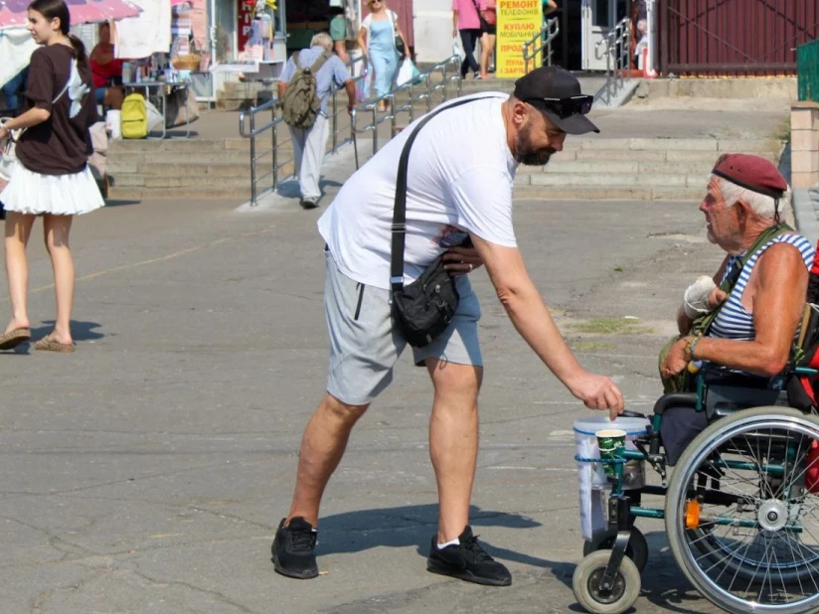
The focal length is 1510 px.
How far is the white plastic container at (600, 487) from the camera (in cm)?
456.2
